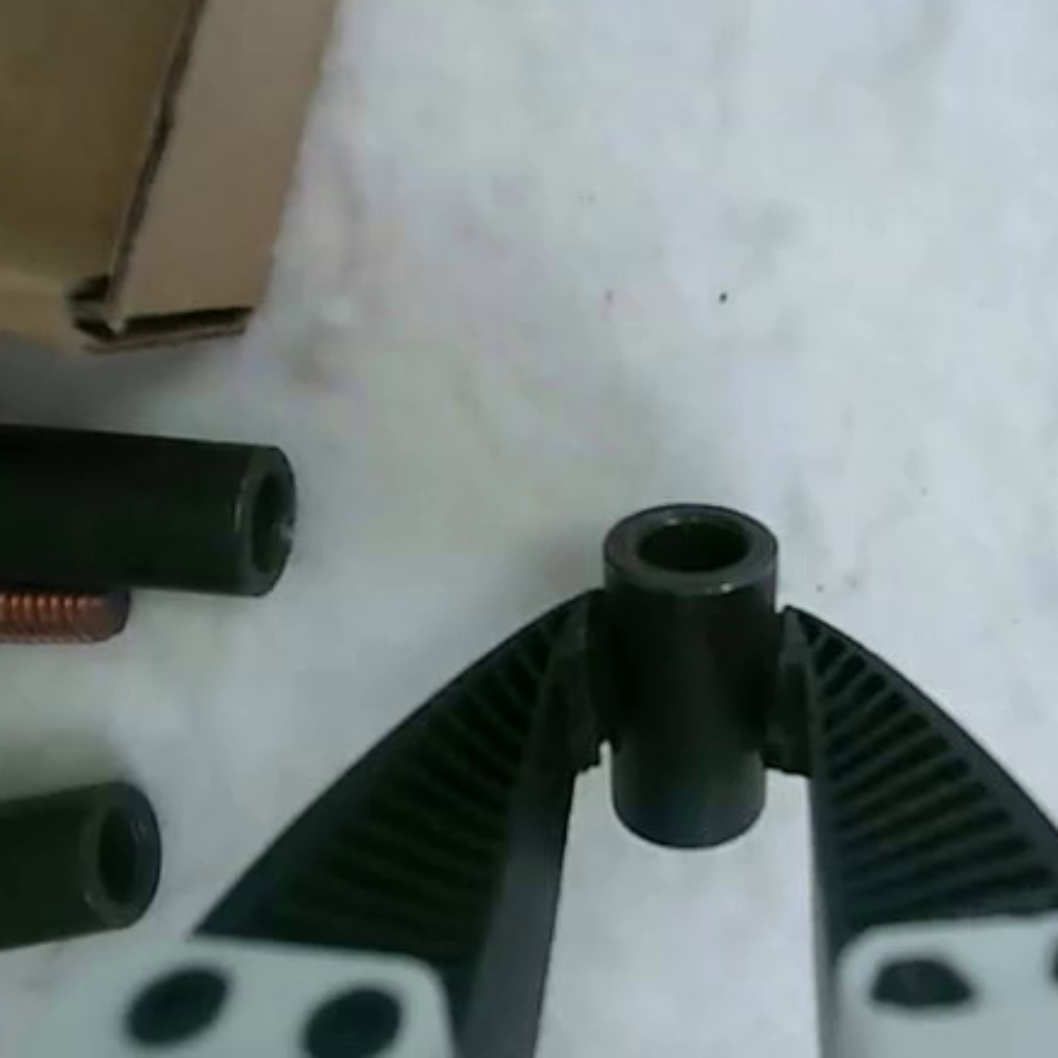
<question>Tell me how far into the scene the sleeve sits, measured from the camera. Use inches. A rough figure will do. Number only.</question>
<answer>5</answer>
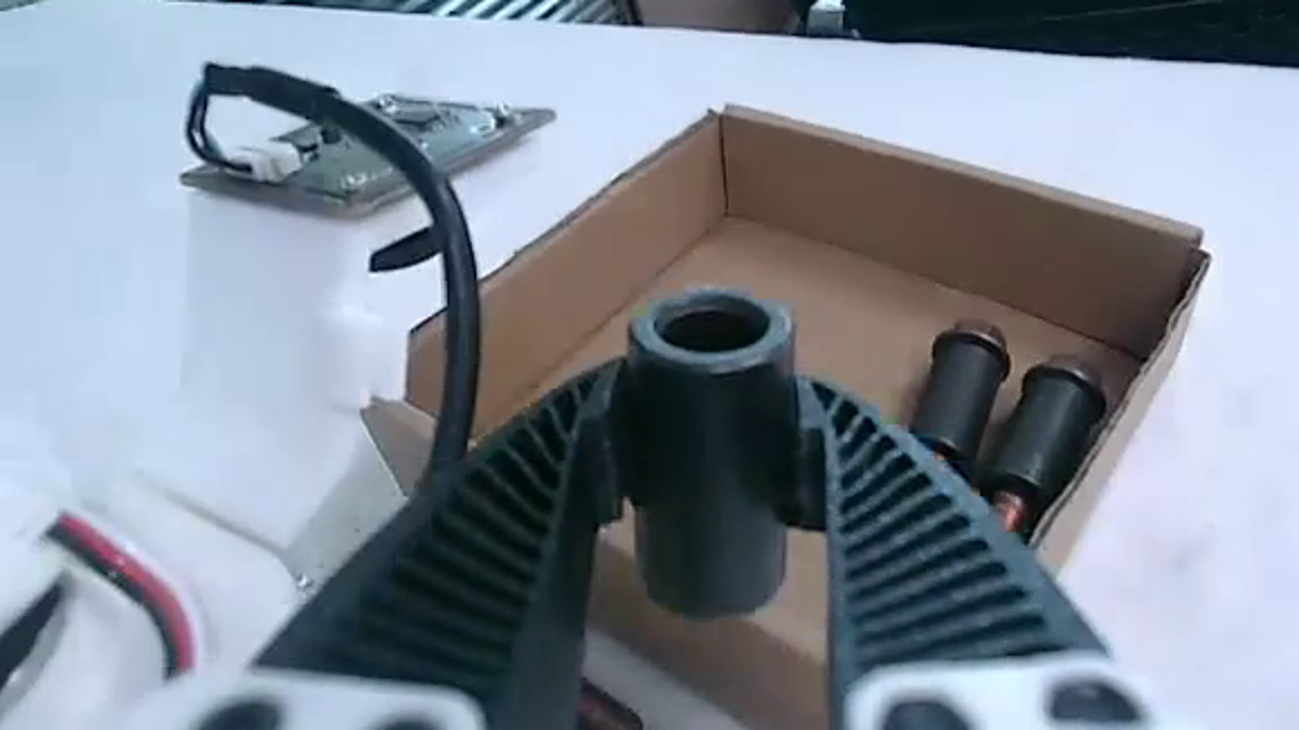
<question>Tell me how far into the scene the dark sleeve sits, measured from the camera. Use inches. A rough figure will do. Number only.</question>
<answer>5</answer>
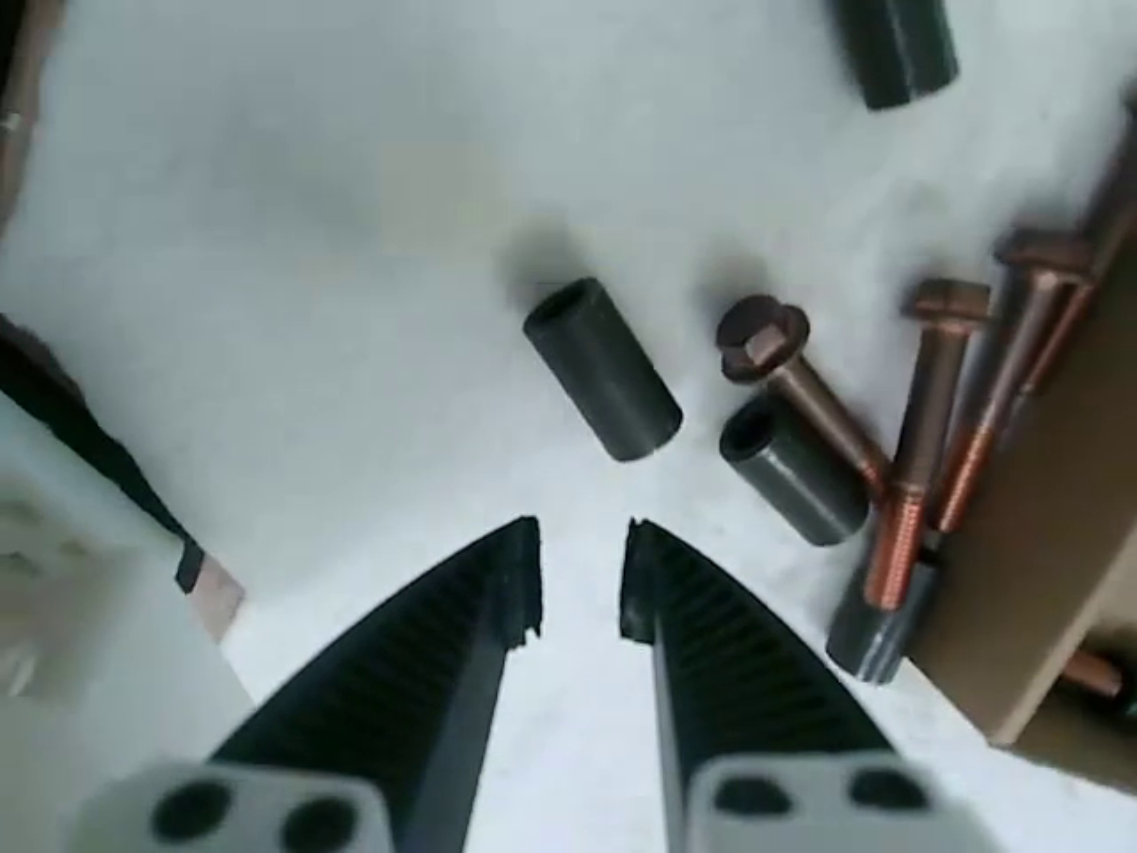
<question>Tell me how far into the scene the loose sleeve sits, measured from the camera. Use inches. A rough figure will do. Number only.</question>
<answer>6</answer>
